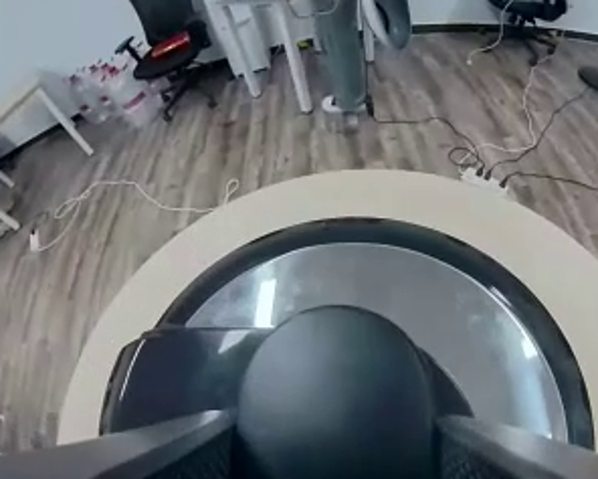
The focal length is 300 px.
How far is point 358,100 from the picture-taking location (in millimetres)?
1770

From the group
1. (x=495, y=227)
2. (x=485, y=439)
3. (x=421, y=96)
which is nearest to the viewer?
(x=485, y=439)

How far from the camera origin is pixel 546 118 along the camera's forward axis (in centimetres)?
153.0

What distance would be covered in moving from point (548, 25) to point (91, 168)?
169.70 inches

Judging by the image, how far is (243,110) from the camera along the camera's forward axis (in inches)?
86.91

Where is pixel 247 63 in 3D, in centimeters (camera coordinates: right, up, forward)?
(-39.9, 130.0, 213.7)

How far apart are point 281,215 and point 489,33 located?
308.9 cm

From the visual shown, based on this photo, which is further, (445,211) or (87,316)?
(87,316)

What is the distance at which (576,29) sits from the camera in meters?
1.972

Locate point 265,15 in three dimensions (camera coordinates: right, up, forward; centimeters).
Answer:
(-31.6, 187.0, 229.3)

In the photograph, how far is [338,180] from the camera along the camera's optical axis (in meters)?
0.581

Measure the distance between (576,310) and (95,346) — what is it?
2.641 ft

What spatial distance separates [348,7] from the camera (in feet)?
4.377

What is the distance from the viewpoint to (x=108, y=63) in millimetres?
2295

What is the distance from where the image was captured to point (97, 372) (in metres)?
0.460

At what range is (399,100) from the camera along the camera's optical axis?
1.869 meters

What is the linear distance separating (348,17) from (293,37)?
34.3cm

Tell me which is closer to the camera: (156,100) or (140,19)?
(140,19)

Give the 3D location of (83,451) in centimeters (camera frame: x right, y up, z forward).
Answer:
(-5.6, -5.1, 5.9)

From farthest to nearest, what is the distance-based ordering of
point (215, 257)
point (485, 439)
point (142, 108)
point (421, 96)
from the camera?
1. point (142, 108)
2. point (421, 96)
3. point (215, 257)
4. point (485, 439)

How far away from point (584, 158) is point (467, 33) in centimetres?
174.4

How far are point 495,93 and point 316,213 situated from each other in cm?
199.8

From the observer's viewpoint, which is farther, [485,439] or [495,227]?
[495,227]
